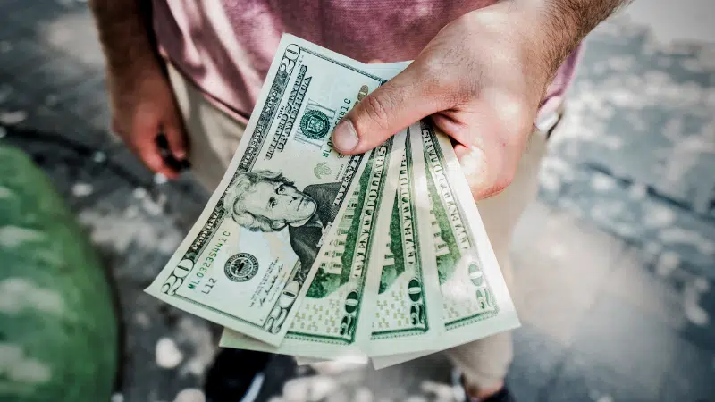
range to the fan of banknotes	0.301 m
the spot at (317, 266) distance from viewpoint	0.295 m
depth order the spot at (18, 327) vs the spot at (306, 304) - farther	the spot at (18, 327)
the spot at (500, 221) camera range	0.346 m
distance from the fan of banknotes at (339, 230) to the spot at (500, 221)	0.102 m
